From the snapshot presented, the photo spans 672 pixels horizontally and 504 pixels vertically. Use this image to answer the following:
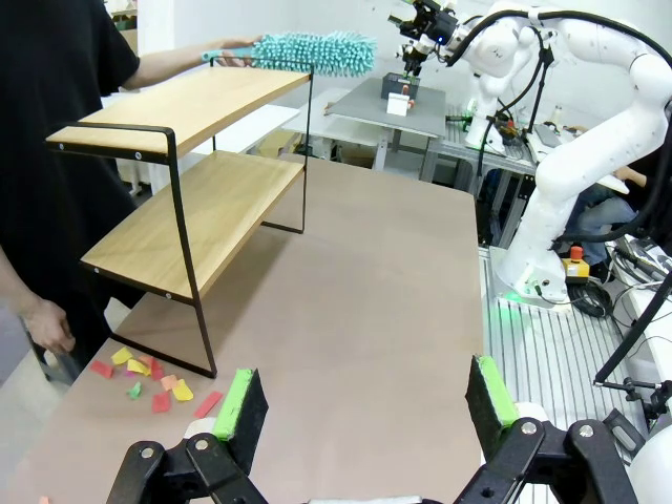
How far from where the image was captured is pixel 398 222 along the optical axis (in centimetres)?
90.2

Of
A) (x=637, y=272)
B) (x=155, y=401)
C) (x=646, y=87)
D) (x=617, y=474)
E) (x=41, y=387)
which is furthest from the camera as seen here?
(x=41, y=387)

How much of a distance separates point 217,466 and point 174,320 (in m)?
0.557

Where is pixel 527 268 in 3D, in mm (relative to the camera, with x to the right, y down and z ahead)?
(494, 26, 917)

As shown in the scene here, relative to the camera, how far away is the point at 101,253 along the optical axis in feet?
1.497

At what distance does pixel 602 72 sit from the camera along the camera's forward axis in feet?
8.879

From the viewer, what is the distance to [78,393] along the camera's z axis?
0.445 metres

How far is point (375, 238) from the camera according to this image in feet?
2.750

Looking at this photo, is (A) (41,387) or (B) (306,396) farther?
(A) (41,387)

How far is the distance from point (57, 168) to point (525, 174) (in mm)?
2104

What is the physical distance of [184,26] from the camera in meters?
1.678

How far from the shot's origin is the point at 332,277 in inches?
28.32

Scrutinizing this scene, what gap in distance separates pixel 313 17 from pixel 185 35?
183.7 cm

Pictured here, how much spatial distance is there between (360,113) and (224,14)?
117.1cm

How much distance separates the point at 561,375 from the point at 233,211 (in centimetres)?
77.3

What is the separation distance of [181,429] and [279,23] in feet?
10.897

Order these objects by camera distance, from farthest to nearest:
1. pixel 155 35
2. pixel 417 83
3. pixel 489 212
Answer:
1. pixel 489 212
2. pixel 417 83
3. pixel 155 35

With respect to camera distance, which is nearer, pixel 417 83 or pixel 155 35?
pixel 155 35

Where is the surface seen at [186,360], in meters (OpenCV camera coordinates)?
(-0.231, 0.154, 0.530)

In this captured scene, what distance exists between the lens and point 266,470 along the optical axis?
415 mm

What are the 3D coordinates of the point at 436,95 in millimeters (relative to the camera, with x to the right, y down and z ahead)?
(698, -1176, 2514)

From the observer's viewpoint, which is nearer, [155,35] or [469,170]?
[155,35]

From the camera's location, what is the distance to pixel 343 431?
0.473 meters
